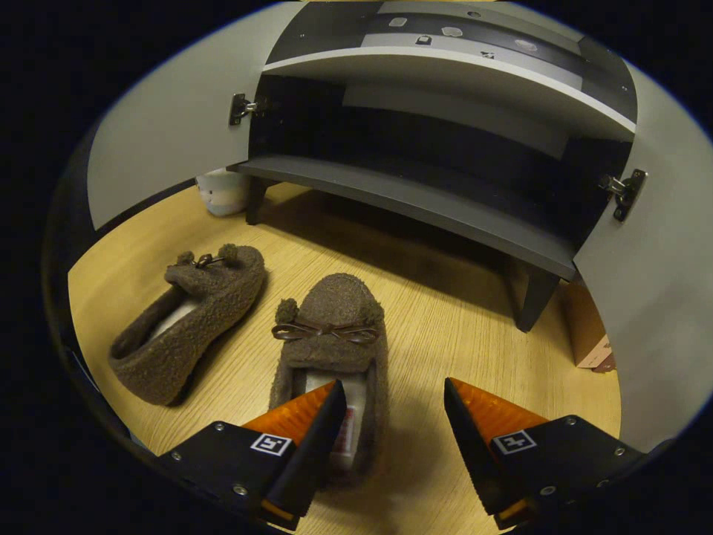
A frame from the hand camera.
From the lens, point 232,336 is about 0.235 m away.
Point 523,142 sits 0.288 m from the camera.
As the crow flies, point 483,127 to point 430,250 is 0.287 m.
